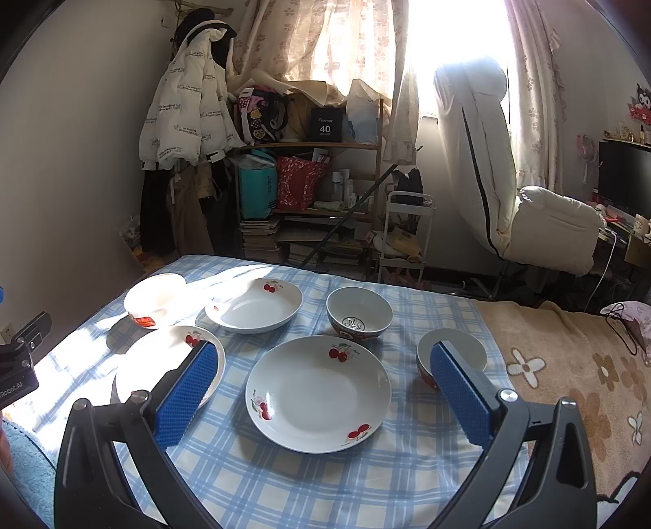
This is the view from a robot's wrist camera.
| depth gap the cluttered shelf at x=309, y=191 vs the white bowl at x=153, y=299 (inches) | 27 |
| farther from camera (pixel x=391, y=228 vs the white chair at x=529, y=212) | pixel x=391, y=228 |
| depth reading for pixel x=302, y=310 (inches) | 19 |
| line length the cluttered shelf at x=309, y=191 to the white bowl at x=153, y=299 (inches) | 34 |
| pixel x=524, y=169 distance to camera (inches) | 33 |
| pixel x=194, y=313 camera depth (inches) | 17 |
